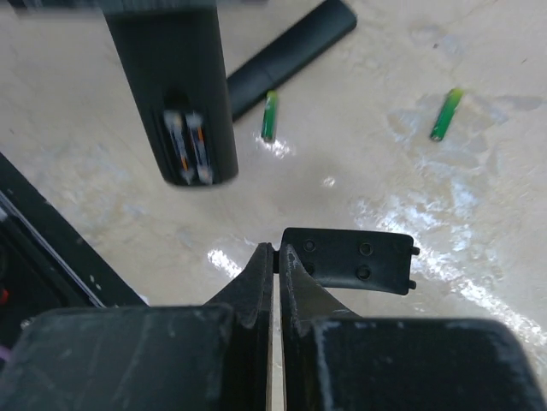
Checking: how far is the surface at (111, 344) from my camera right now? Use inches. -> 1.2 inches
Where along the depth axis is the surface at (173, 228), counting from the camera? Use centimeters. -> 31.2 centimeters
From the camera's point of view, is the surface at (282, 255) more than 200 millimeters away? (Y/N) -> N
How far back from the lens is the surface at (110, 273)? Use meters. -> 0.321 meters
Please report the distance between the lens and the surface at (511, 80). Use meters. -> 0.267 meters
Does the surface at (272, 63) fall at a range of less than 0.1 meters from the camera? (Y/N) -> N
